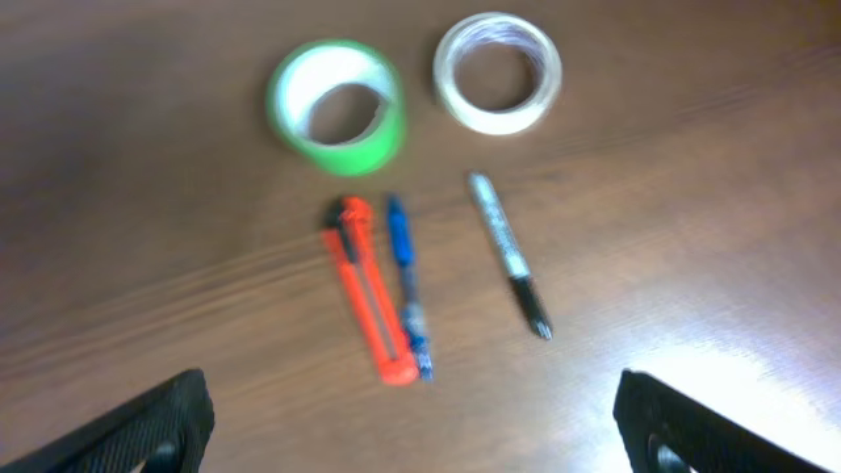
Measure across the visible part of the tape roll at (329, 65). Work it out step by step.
True span ~ 9.1 cm
Opposite edges: (306, 156), (376, 51)
Span in the image = sqrt((376 - 306)**2 + (156 - 51)**2) = 126 px
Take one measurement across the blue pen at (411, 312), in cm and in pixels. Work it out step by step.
True span ~ 14.3 cm
Opposite edges: (392, 194), (422, 377)
Span in the image = sqrt((422 - 392)**2 + (377 - 194)**2) = 185 px
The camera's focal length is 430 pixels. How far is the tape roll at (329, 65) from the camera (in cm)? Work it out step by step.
Distance = focal length * true span / span in the image = 430 * 9.1 / 126 = 31.1 cm
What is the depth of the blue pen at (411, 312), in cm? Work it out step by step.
Distance = focal length * true span / span in the image = 430 * 14.3 / 185 = 33.2 cm
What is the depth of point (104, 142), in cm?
36.4
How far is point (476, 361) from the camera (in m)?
0.324
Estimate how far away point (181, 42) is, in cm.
37.5
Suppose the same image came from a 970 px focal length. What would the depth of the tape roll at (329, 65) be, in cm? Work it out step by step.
Distance = focal length * true span / span in the image = 970 * 9.1 / 126 = 70.1 cm
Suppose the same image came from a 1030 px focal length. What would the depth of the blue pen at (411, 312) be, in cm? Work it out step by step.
Distance = focal length * true span / span in the image = 1030 * 14.3 / 185 = 79.6 cm
